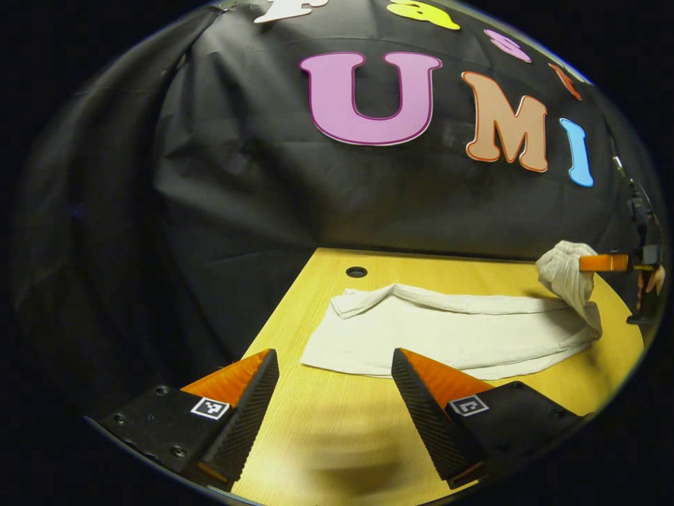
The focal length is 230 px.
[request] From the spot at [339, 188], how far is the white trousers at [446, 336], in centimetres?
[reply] About 43.7 cm
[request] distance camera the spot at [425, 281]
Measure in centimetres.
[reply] About 49.8 cm
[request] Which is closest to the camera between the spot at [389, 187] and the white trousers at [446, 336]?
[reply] The white trousers at [446, 336]
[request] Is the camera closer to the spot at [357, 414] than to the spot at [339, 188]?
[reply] Yes
